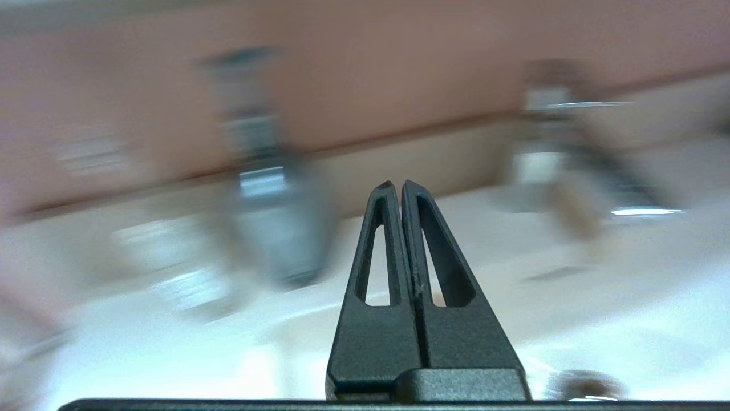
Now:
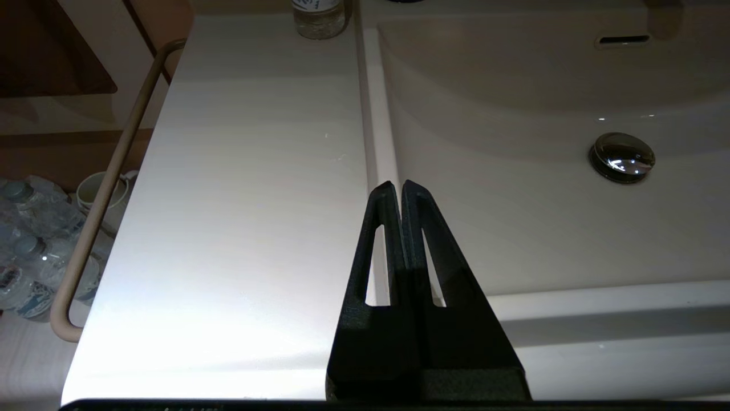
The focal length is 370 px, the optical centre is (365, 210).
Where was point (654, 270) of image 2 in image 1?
out of view
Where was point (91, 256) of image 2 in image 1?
out of view
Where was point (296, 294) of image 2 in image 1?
out of view
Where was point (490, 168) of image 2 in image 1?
out of view
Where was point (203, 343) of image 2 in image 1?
out of view
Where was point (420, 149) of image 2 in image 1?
out of view
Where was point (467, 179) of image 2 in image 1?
out of view
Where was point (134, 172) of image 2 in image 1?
out of view
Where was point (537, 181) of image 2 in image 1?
out of view
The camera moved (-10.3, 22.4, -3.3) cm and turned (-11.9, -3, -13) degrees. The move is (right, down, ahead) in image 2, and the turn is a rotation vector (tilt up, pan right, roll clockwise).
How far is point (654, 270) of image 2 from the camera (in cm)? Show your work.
Match in image 1: out of view, so can't triangulate
Depth by eye ≈ 34.7 cm
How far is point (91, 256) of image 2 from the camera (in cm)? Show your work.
Match in image 1: out of view, so can't triangulate
Depth by eye ≈ 33.7 cm
